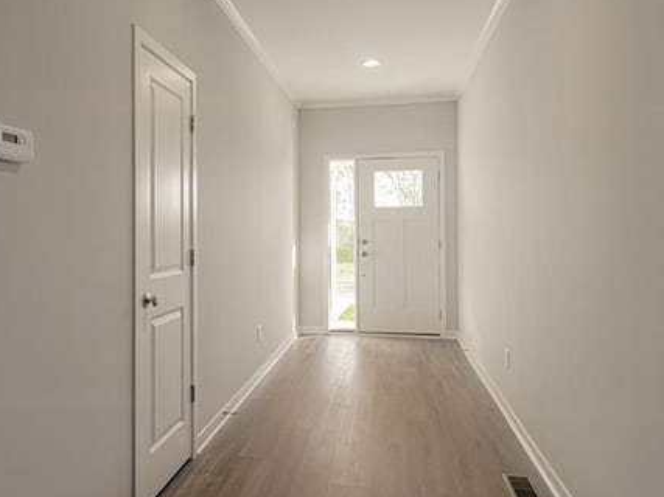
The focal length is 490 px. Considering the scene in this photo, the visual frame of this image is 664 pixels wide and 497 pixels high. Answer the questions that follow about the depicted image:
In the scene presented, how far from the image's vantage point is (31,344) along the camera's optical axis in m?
1.42

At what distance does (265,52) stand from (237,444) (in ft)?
9.71

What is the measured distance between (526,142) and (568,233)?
2.61 ft

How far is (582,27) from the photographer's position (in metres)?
1.90

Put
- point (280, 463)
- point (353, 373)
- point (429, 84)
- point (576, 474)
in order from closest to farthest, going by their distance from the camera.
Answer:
point (576, 474), point (280, 463), point (353, 373), point (429, 84)

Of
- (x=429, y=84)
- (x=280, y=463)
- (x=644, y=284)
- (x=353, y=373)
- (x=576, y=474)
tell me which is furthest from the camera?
(x=429, y=84)

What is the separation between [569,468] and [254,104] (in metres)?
3.15

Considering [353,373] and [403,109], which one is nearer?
[353,373]

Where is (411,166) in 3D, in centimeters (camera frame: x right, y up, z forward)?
(89, 94, 562)

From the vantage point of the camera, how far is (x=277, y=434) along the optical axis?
2959 millimetres

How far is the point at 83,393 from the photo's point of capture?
167 centimetres

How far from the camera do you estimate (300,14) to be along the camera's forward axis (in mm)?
3243

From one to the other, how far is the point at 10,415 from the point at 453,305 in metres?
4.82

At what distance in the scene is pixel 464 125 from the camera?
505 cm

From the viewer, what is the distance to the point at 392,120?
18.3ft

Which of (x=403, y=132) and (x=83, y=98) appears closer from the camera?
(x=83, y=98)

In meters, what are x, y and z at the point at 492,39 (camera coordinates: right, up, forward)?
(1.16, 1.53, 3.57)

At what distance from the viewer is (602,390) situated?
184 centimetres

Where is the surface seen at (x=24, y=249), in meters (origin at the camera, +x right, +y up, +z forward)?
(-0.89, 0.00, 1.37)

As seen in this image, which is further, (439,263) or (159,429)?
(439,263)

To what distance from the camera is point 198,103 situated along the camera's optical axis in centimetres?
272

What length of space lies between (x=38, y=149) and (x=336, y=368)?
333 cm

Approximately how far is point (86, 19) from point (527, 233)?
7.63 feet
